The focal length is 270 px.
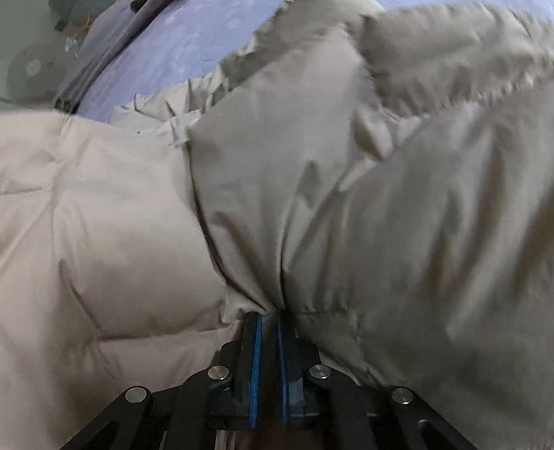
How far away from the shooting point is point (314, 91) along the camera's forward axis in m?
0.110

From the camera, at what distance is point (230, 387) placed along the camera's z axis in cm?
6.8

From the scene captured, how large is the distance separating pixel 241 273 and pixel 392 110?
0.337 feet

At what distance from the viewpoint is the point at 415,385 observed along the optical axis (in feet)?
0.236

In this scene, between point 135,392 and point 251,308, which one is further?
point 251,308

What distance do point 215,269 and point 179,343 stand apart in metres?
0.042

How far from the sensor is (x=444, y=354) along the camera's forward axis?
6.7 centimetres

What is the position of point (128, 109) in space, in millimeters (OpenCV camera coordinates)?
(-160, -131, 238)

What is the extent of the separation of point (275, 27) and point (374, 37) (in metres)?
0.068

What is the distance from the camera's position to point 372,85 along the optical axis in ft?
0.351

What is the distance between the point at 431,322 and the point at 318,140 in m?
0.084

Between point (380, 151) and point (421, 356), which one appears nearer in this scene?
point (421, 356)

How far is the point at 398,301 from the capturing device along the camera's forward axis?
8.3cm

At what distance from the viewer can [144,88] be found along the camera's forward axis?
309 millimetres

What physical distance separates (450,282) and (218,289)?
0.102 meters

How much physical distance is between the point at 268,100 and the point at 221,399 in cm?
12.6

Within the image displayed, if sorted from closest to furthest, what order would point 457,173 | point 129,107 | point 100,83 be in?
point 457,173
point 129,107
point 100,83

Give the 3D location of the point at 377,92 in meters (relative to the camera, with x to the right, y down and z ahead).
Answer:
(0.047, -0.063, 0.106)

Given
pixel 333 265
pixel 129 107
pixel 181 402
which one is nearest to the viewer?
pixel 181 402

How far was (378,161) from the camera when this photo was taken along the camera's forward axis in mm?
104

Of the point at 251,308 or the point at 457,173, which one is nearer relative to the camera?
the point at 457,173

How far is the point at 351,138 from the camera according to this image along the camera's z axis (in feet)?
0.344

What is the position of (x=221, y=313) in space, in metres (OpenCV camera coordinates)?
(-0.028, 0.044, 0.124)
